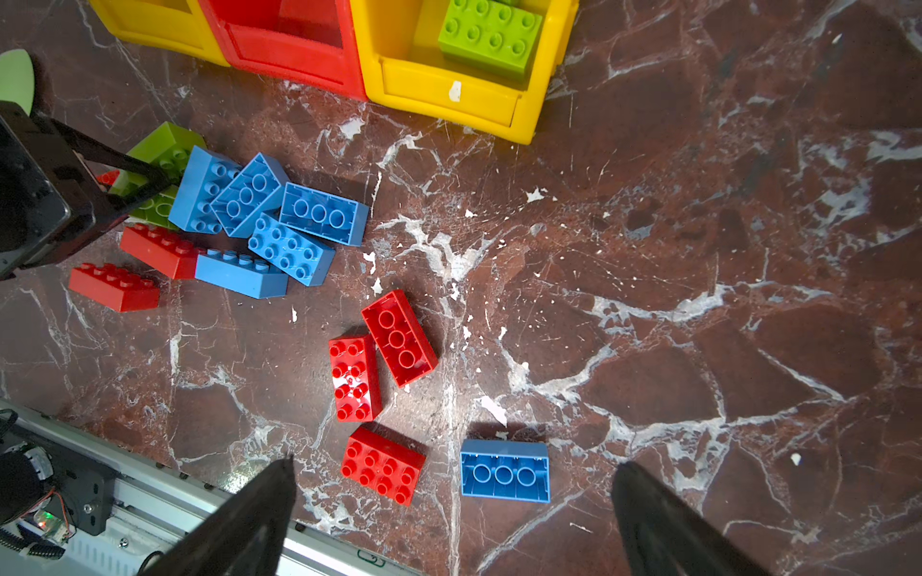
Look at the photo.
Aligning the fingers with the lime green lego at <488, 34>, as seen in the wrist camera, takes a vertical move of 0.133 m up.
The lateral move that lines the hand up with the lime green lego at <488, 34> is 0.030 m to the right.
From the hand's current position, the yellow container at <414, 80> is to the left.
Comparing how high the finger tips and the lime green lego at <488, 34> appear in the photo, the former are lower.
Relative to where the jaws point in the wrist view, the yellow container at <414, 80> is 0.106 m up.
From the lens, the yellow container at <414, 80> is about 0.211 m away.
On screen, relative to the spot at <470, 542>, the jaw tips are higher.
